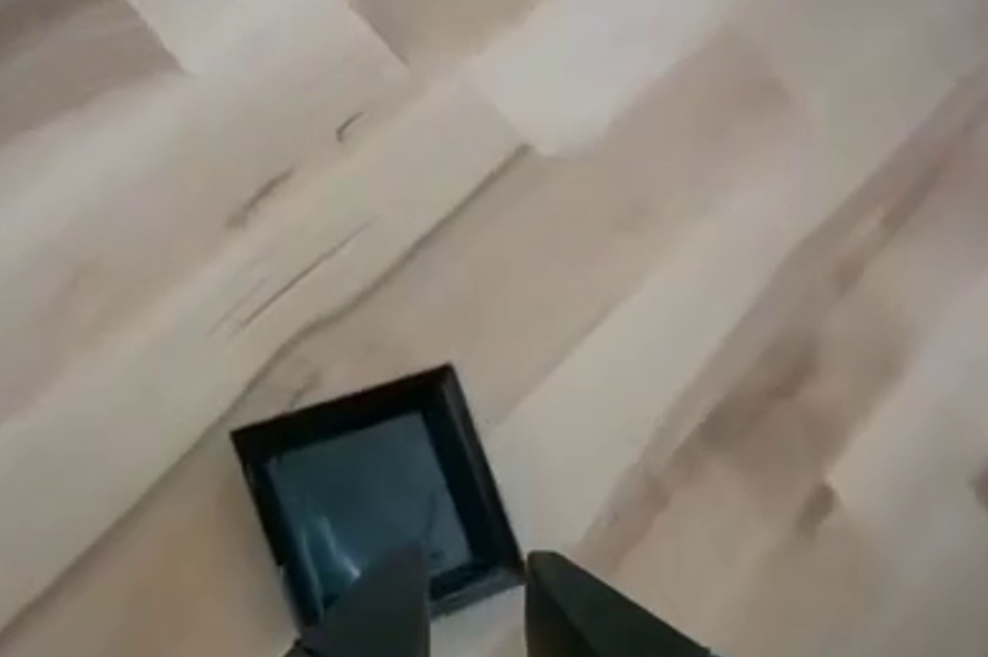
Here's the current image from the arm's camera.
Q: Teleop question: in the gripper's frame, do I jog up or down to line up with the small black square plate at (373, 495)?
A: Down.
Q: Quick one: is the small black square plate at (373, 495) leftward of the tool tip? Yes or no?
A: Yes.
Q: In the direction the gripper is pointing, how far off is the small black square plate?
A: 10.9 cm.
